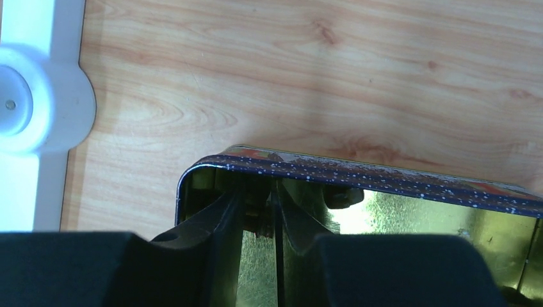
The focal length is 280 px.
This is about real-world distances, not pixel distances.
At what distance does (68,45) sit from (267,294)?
184mm

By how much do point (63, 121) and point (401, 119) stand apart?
7.07 inches

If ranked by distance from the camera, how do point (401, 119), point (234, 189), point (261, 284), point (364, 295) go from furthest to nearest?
point (261, 284) → point (401, 119) → point (234, 189) → point (364, 295)

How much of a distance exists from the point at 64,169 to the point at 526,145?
26.1 cm

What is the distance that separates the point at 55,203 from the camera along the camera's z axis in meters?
0.17

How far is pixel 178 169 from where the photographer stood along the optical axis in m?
0.16

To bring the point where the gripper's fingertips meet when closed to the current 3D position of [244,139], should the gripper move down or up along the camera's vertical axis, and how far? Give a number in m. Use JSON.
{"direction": "up", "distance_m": 0.026}

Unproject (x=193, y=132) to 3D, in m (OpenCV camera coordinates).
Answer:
(-0.044, -0.011, 0.159)

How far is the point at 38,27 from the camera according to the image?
0.14 meters

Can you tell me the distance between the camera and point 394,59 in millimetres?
141

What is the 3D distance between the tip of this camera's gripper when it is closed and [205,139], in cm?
4.2

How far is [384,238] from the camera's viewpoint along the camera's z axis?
3.3 cm

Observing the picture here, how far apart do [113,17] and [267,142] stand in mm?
114

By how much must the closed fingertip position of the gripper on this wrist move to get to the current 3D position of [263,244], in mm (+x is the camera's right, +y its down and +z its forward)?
(3, 35, 11)

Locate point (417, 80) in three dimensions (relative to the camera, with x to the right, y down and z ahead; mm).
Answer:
(76, -37, 141)

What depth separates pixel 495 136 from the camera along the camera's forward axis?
0.458 feet

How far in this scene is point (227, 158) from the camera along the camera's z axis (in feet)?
0.39

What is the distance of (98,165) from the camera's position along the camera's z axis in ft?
0.56

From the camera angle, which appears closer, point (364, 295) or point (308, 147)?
point (364, 295)

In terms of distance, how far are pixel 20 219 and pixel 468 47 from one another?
0.26 meters

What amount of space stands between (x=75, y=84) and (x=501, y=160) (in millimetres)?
231

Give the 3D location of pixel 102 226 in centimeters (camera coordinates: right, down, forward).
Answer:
(-10.7, 4.8, 17.6)

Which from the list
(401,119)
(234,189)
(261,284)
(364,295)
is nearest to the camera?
(364,295)

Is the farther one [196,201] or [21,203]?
[21,203]

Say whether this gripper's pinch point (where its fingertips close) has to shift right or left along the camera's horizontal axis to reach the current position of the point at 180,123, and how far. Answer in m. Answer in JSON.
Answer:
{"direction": "left", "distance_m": 0.045}

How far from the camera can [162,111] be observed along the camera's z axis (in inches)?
6.30
